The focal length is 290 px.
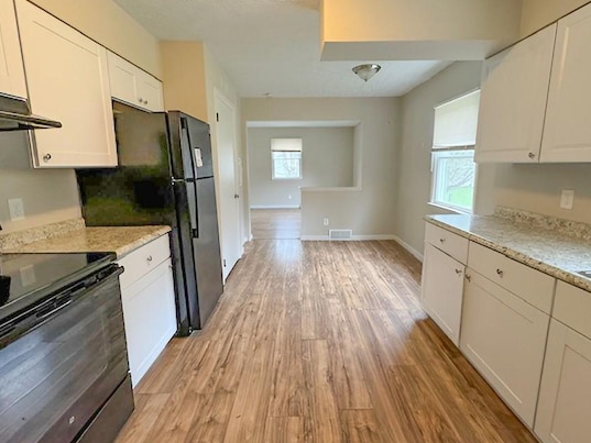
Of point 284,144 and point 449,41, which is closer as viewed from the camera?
point 449,41

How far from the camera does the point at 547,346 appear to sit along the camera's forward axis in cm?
132

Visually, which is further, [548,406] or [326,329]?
[326,329]

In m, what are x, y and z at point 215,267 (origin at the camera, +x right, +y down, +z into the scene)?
(-0.74, 0.42, 2.73)

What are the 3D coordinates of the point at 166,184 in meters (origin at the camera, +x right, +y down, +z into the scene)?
(-0.91, -0.27, 2.09)

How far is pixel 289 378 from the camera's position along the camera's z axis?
1.93m

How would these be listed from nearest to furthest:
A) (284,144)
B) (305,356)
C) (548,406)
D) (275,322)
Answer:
(548,406) < (305,356) < (275,322) < (284,144)

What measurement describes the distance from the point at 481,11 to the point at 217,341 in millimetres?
2984

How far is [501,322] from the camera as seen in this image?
1624mm

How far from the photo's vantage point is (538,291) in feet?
4.40

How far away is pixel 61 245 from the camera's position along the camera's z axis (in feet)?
5.38

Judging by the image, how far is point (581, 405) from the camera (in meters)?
1.17

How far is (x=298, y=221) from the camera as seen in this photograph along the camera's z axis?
696cm

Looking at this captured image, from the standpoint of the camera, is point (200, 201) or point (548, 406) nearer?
point (548, 406)

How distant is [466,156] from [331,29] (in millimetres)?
2144

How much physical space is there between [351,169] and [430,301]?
6.19 m

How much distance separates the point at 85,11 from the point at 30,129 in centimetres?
98

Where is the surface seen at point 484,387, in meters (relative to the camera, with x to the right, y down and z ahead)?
(1.15, 1.01, 1.81)

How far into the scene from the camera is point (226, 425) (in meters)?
1.60

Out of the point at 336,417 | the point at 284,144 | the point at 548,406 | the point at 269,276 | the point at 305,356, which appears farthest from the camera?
the point at 284,144

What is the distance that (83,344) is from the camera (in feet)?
4.16

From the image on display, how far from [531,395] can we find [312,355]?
1254mm

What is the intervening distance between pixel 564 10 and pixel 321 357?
2569 millimetres
